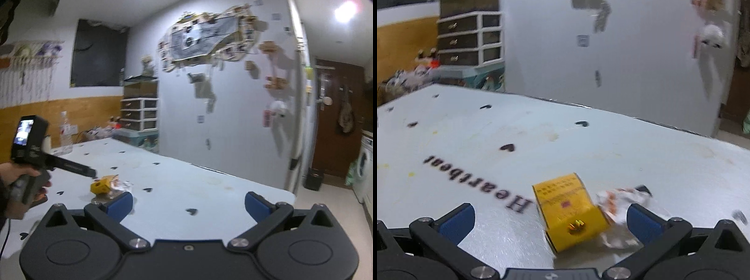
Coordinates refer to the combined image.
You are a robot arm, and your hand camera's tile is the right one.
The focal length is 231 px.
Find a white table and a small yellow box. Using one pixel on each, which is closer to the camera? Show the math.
White table: at (675, 167), depth: about 34.9 cm
Small yellow box: at (570, 220), depth: about 20.6 cm
Compare the depths: 20.6 < 34.9
Closer to the camera: small yellow box
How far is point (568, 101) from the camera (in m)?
1.180
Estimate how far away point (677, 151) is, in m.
0.391
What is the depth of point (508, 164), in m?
0.364
